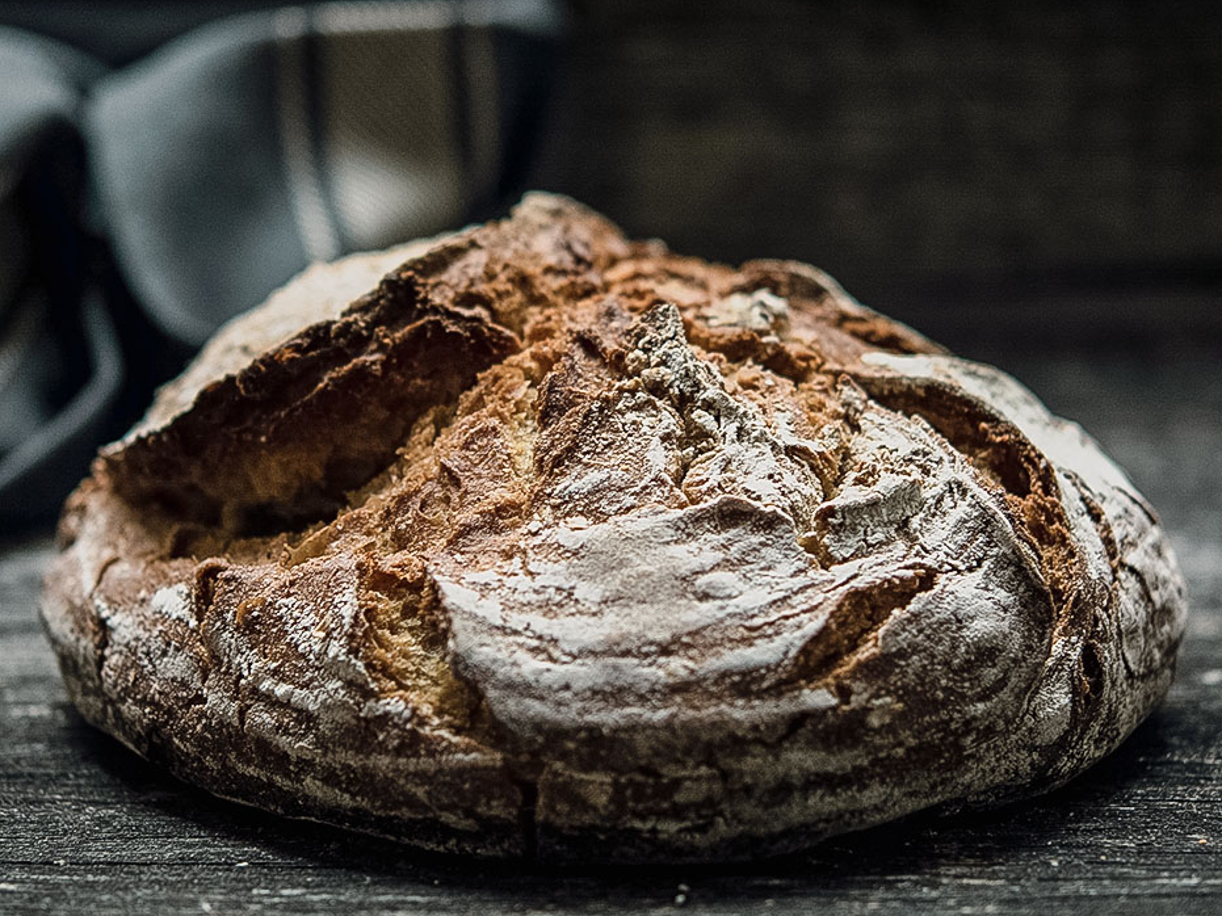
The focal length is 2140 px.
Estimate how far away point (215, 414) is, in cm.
49.0
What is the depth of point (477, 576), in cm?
42.7
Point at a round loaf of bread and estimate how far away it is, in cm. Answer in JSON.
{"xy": [601, 555], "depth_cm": 42.2}
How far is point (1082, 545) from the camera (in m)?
0.452
